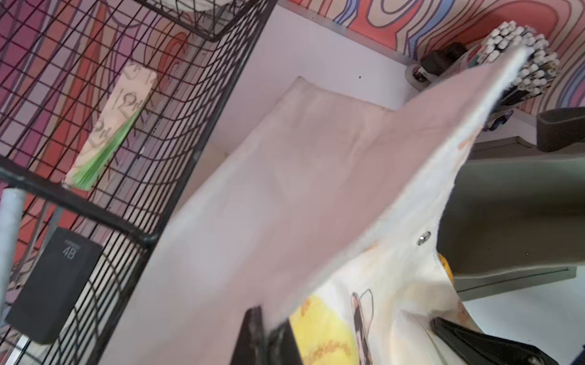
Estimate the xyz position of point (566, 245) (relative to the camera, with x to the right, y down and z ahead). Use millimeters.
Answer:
(228, 47, 296)

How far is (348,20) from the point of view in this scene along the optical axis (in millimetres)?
558

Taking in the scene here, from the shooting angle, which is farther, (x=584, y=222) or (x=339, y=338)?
(x=584, y=222)

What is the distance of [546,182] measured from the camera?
1.026 ft

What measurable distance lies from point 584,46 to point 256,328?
2.012ft

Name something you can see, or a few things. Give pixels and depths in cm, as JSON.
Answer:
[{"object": "marker", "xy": [1, 258], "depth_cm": 13.9}]

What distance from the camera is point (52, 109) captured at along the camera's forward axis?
0.932ft

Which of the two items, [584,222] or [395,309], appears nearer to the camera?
[395,309]

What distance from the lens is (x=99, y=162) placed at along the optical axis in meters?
0.170

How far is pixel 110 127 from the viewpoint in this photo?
0.574 feet

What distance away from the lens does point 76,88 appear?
11.89 inches

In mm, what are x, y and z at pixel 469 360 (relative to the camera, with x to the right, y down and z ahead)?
(131, 124, 266)

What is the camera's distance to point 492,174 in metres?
0.349

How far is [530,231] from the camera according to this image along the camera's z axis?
34.6 cm

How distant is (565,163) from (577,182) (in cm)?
2.2

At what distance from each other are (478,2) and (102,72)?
0.518 meters

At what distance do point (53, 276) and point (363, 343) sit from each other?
6.82 inches

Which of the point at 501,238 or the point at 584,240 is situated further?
the point at 501,238
